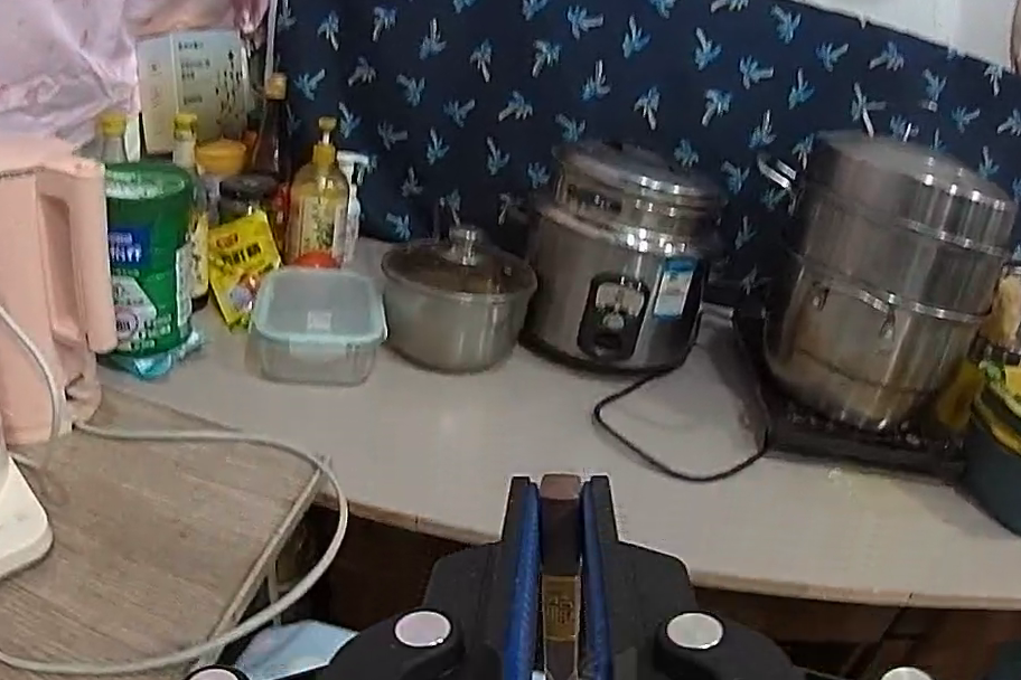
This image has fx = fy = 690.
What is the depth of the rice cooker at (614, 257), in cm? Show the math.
Physical span ≈ 22.4 cm
Edges: (530, 237), (705, 280)
Span in pixels = √((705 − 530)² + (280 − 237)²) = 180 px
Distance = focal length × physical span / span in pixels = 690 × 22.4 / 180 = 85.9 cm
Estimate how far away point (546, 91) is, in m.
1.01
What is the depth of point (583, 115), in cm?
101.9
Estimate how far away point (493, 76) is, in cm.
101.3
